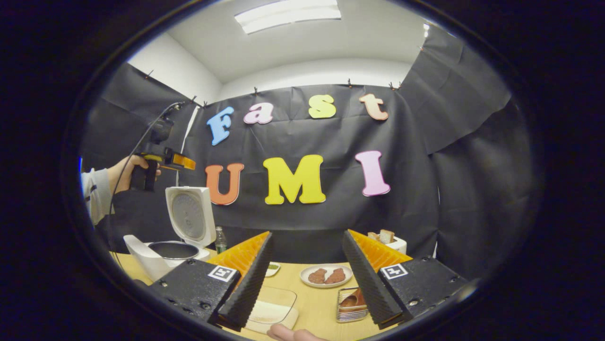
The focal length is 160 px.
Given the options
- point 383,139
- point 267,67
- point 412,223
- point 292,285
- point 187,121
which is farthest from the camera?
point 267,67

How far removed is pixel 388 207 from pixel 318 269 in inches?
21.69

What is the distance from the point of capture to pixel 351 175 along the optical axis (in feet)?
2.81

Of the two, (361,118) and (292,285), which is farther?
(361,118)

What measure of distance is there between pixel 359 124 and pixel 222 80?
2458 millimetres

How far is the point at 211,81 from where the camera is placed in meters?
1.64

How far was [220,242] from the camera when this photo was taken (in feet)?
1.84

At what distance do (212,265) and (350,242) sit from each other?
0.410ft

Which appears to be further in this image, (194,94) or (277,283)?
(194,94)

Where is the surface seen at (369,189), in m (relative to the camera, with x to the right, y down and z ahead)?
(0.380, 0.107, 0.814)

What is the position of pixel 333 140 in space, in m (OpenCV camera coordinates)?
(0.191, -0.240, 0.939)

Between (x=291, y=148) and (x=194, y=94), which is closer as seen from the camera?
(x=291, y=148)

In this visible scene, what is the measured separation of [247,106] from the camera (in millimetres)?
1101

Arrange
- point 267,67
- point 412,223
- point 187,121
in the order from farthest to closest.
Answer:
point 267,67 → point 187,121 → point 412,223

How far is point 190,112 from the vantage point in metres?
1.05

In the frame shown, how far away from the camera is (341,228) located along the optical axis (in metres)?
0.78

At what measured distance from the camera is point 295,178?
89.3 centimetres

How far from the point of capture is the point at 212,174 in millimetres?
939

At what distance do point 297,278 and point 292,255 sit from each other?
300 millimetres

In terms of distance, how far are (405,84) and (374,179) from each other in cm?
99.9

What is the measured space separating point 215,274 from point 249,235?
2.814ft

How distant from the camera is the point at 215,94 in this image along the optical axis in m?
1.78

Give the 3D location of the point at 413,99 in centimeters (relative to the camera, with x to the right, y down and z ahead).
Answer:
(85.1, -65.0, 81.3)
